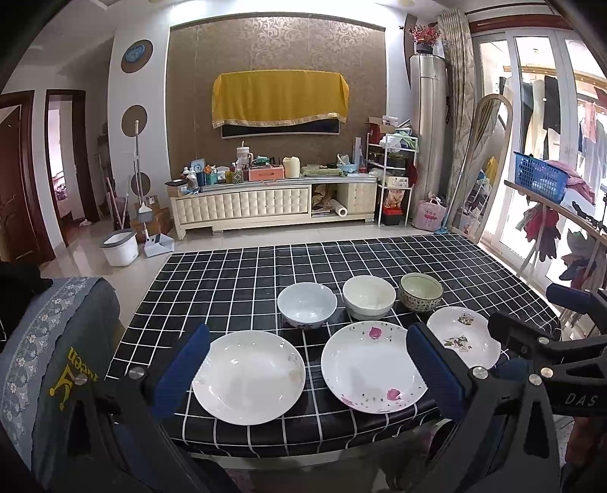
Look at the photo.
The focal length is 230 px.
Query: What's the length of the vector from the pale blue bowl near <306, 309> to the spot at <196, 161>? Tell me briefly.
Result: Around 178.7 cm, point to point.
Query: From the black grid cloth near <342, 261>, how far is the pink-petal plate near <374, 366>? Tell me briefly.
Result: Estimated: 33.5 cm.
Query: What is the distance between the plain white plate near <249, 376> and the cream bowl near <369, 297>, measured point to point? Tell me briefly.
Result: ~28.2 cm
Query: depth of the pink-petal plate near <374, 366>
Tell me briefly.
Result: It's about 33.2 cm away.
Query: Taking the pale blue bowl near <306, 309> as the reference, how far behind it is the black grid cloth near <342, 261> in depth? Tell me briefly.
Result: The black grid cloth near <342, 261> is 19.0 cm farther back.
